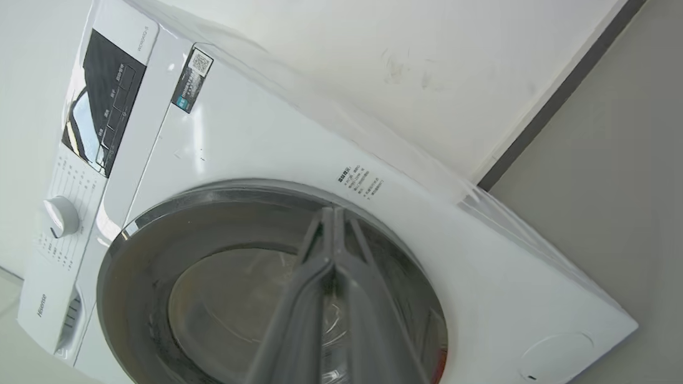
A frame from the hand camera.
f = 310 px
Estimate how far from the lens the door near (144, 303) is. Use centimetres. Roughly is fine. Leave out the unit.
41
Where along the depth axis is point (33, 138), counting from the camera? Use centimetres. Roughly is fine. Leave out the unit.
91
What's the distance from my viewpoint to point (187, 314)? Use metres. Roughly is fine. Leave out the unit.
0.47
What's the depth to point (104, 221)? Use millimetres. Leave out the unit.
398
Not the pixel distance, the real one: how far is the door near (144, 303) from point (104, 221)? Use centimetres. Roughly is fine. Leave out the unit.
13
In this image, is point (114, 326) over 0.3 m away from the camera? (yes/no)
Yes
